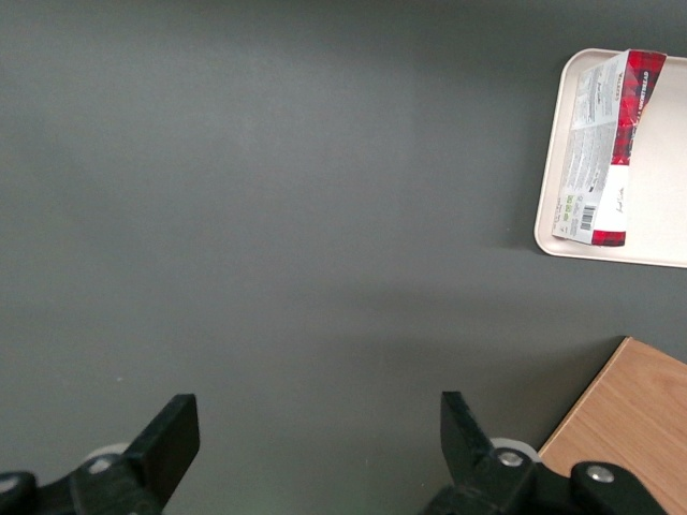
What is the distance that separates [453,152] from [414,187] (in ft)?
0.220

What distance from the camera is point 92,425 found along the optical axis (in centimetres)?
62.3

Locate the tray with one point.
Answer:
[673, 197]

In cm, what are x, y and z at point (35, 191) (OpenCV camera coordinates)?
(-41.7, -9.6, 55.5)

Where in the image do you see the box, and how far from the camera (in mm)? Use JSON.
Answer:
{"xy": [607, 150], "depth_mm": 461}

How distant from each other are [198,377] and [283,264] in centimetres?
21.4

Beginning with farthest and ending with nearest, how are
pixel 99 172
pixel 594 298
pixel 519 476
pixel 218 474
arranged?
pixel 218 474, pixel 594 298, pixel 99 172, pixel 519 476

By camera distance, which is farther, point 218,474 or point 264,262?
point 218,474

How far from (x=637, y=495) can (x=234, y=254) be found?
0.535 m

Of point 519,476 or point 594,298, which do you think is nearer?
point 519,476

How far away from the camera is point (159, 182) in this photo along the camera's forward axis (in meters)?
0.554

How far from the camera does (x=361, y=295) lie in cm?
58.6

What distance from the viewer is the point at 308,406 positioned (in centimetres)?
61.8

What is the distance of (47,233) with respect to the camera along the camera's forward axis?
0.566m

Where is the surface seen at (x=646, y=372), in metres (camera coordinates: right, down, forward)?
(0.394, 0.144, 0.543)

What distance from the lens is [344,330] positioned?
0.595m

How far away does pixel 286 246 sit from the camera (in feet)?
1.876

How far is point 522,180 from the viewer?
55.7 centimetres

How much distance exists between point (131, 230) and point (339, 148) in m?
0.304
